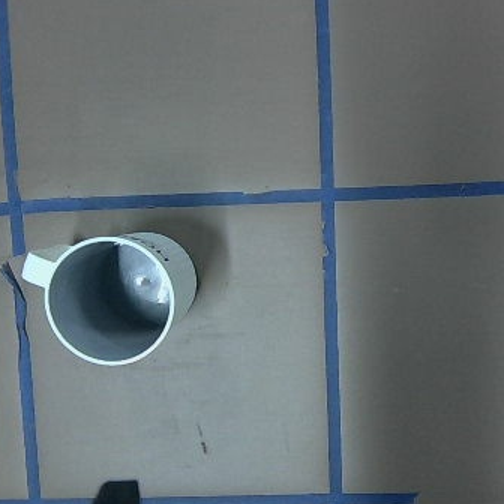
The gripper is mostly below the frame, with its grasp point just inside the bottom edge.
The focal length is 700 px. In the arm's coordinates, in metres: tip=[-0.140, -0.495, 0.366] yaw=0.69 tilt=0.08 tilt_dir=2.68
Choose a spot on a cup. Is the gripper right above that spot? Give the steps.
Cup: pixel (117, 291)
Going straight down, the gripper lands at: (330, 304)
Gap right in the image: about -0.165 m
Gap up in the image: about 0.014 m
Image right, in the arm's axes = (cos(yaw), sin(yaw)) = (cos(0.69), sin(0.69)) = (0.771, 0.637)
Image up, in the arm's axes = (-sin(yaw), cos(yaw)) = (-0.637, 0.771)
Move = gap right * image right + gap up * image up = -0.165 * (0.771, 0.637) + 0.014 * (-0.637, 0.771) = (-0.136, -0.094) m
Target = tip + move = (-0.140, -0.495) + (-0.136, -0.094) = (-0.276, -0.589) m
Length of the move = sqrt((-0.136)^2 + (-0.094)^2) = 0.165 m
Lined up (within 0.02 m)? 0.165 >= 0.02, so no
